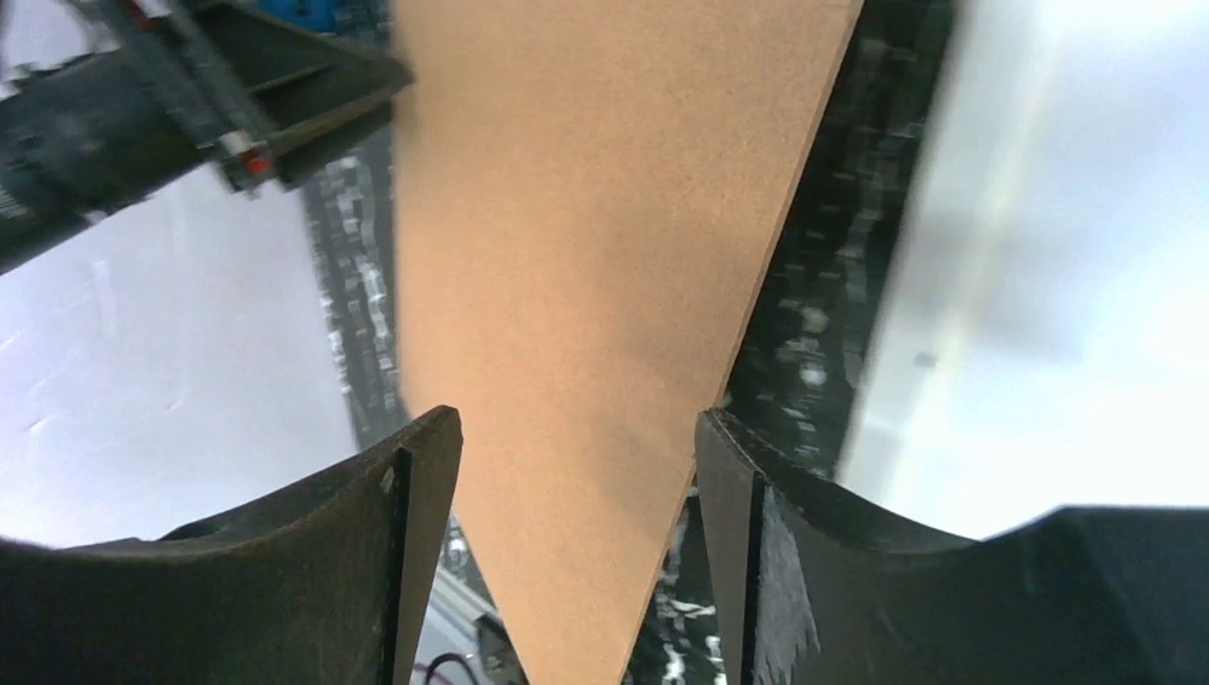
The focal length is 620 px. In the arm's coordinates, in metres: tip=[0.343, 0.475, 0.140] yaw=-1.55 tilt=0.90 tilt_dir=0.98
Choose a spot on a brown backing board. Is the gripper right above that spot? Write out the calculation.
Brown backing board: at (606, 124)
Spot straight below the gripper: (807, 309)
Error right in the image ≈ -0.071 m
Error up in the image ≈ 0.060 m
Image right, in the arm's axes = (cos(yaw), sin(yaw)) = (cos(-1.55), sin(-1.55)) = (0.021, -1.000)
Image up, in the arm's axes = (-sin(yaw), cos(yaw)) = (1.000, 0.021)
Move = error right × image right + error up × image up = -0.071 × (0.021, -1.000) + 0.060 × (1.000, 0.021) = (0.059, 0.072) m
New position = tip + move = (0.343, 0.475) + (0.059, 0.072) = (0.402, 0.547) m
Distance to move = √(0.059² + 0.072²) = 0.093 m
Lined up (within 0.02 m)? 0.093 ≥ 0.02, so no
